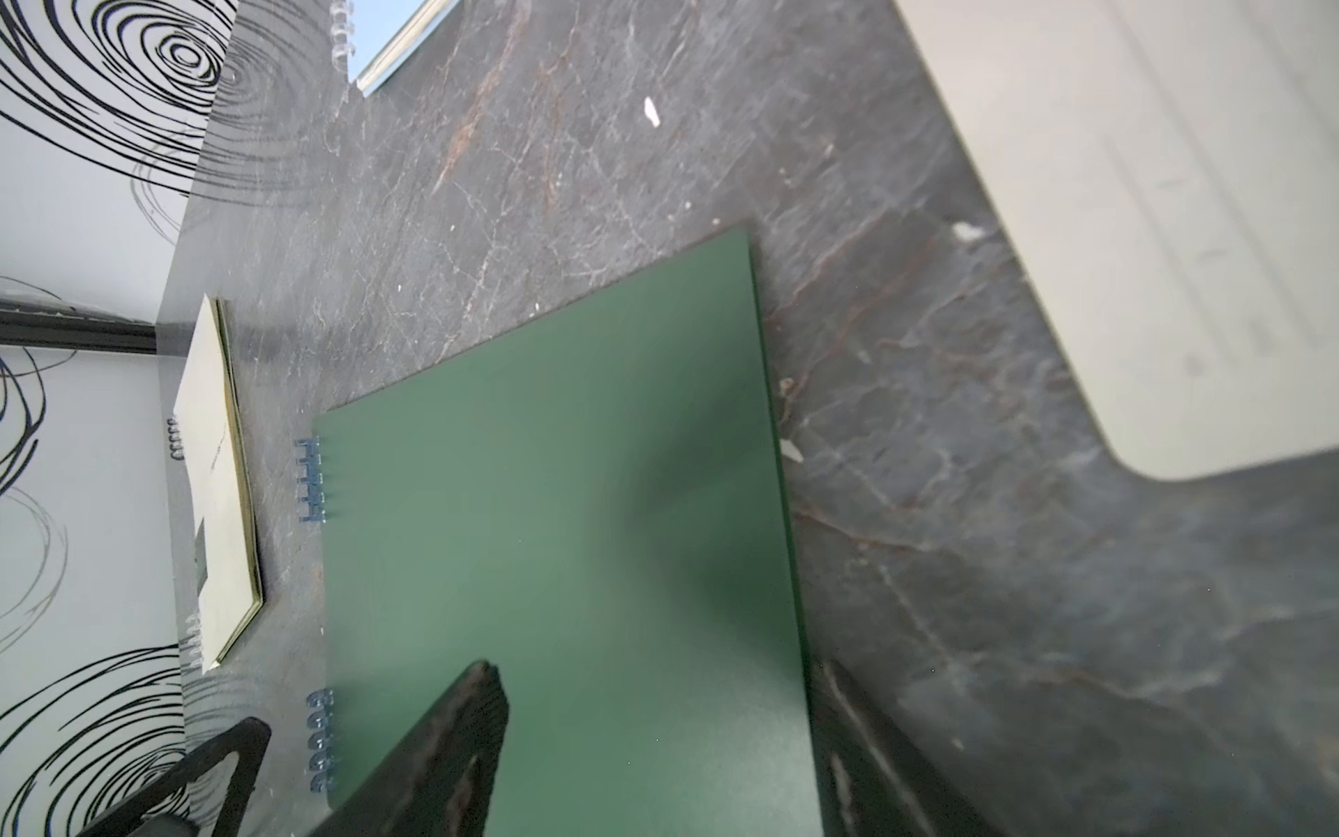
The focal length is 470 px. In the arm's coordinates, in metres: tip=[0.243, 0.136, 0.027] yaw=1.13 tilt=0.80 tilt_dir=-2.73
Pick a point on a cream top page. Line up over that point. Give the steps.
Cream top page: pixel (1146, 120)
Going straight down, the gripper lands at: (707, 650)
Error right in the image ≈ 0.075 m
Error up in the image ≈ 0.090 m
Image right, in the arm's axes = (cos(yaw), sin(yaw)) = (cos(1.13), sin(1.13)) = (0.427, 0.904)
Image up, in the arm's axes = (-sin(yaw), cos(yaw)) = (-0.904, 0.427)
Move = error right · image right + error up · image up = 0.075 · (0.427, 0.904) + 0.090 · (-0.904, 0.427) = (-0.049, 0.106) m
Target = tip + move = (0.243, 0.136) + (-0.049, 0.106) = (0.194, 0.242) m
Length of the move = √((-0.049)² + 0.106²) = 0.117 m
Lined up before the move (within 0.02 m)? 0.117 ≥ 0.02, so no
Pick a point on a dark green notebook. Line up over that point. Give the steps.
Dark green notebook: pixel (555, 530)
Going straight down, the gripper lands at: (707, 650)
Error right in the image ≈ -0.053 m
Error up in the image ≈ 0.020 m
Image right, in the arm's axes = (cos(yaw), sin(yaw)) = (cos(1.13), sin(1.13)) = (0.427, 0.904)
Image up, in the arm's axes = (-sin(yaw), cos(yaw)) = (-0.904, 0.427)
Move = error right · image right + error up · image up = -0.053 · (0.427, 0.904) + 0.020 · (-0.904, 0.427) = (-0.041, -0.039) m
Target = tip + move = (0.243, 0.136) + (-0.041, -0.039) = (0.202, 0.097) m
Length of the move = √((-0.041)² + (-0.039)²) = 0.057 m
Lined up before the move (within 0.02 m)? 0.057 ≥ 0.02, so no
